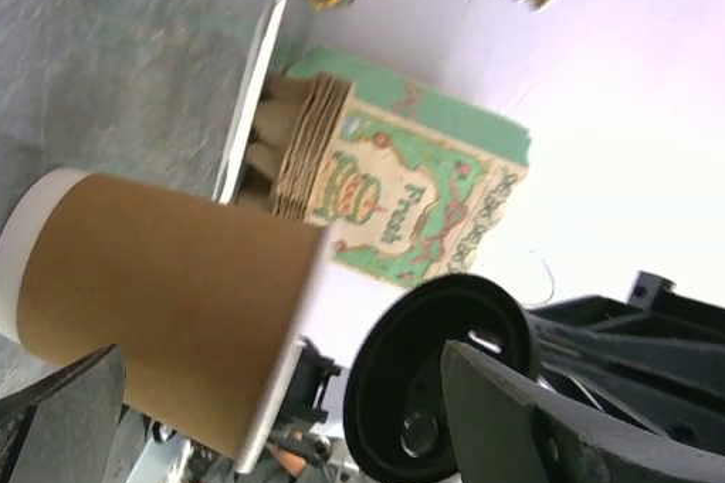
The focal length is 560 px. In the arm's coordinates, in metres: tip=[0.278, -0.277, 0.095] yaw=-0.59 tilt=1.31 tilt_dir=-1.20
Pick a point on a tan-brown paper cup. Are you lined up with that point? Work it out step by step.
Tan-brown paper cup: pixel (199, 286)
Spot straight below the gripper: (127, 307)
Offset right in the picture ≈ 0.012 m
Offset up in the picture ≈ -0.002 m
Picture right, in the arm's axes = (cos(yaw), sin(yaw)) = (cos(-0.59), sin(-0.59)) = (0.831, -0.556)
Picture up, in the arm's axes = (-sin(yaw), cos(yaw)) = (0.556, 0.831)
Move = offset right × picture right + offset up × picture up = 0.012 × (0.831, -0.556) + (-0.002) × (0.556, 0.831) = (0.009, -0.008) m
Target = tip + move = (0.278, -0.277) + (0.009, -0.008) = (0.287, -0.285) m
Distance to move = √(0.009² + (-0.008)²) = 0.012 m
Lined up (within 0.02 m)? 0.012 < 0.02, so yes
